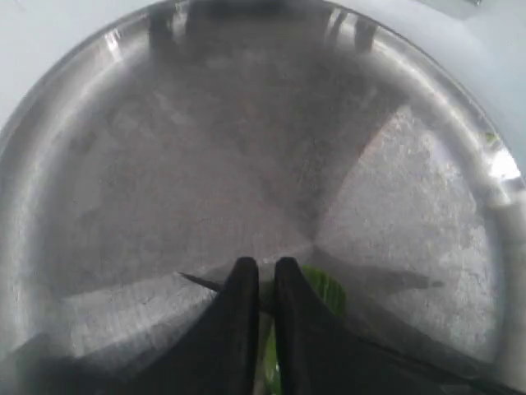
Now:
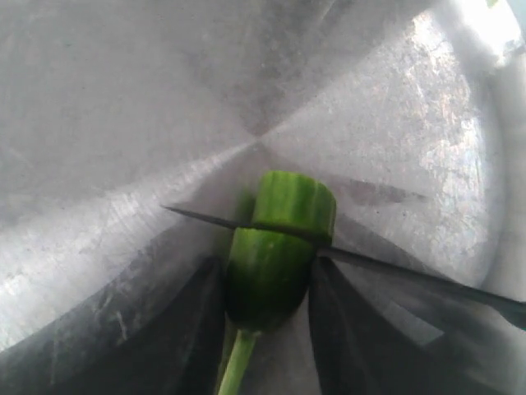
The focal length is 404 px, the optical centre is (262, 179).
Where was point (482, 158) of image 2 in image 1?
[488, 260]
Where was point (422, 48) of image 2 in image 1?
[436, 170]
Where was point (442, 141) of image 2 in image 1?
[455, 245]
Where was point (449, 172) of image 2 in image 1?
[462, 271]
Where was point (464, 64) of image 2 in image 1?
[471, 184]
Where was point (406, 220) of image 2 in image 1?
[429, 311]
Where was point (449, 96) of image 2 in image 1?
[459, 209]
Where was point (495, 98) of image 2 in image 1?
[496, 209]
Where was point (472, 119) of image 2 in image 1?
[479, 227]
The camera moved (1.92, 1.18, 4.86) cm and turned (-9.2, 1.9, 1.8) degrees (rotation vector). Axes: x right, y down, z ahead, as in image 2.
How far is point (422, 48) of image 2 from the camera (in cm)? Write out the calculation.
In image 1: (436, 170)
Lens distortion: small
Without the rotation = (436, 170) rotated by (9.2, -1.9, -1.8) degrees = (422, 100)
Parallax in y = 100 - 48 = 52 px
Pixels from centre = 100 - 179 = -79 px
Depth = (focal length × move down - pixels from centre × move ahead) / parallax = (404 × 1.18 - (-79) × 4.86) / 52 = (476.72 - (-383.94)) / 52 = 860.66 / 52 = 16.6 cm
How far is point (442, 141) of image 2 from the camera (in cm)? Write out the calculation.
In image 1: (455, 245)
Lens distortion: small
Without the rotation = (455, 245) rotated by (9.2, -1.9, -1.8) degrees = (438, 173)
Parallax in y = 173 - 141 = 32 px
Pixels from centre = 173 - 179 = -6 px
Depth = (focal length × move down - pixels from centre × move ahead) / parallax = (404 × 1.18 - (-6) × 4.86) / 32 = (476.72 - (-29.16)) / 32 = 505.88 / 32 = 15.8 cm
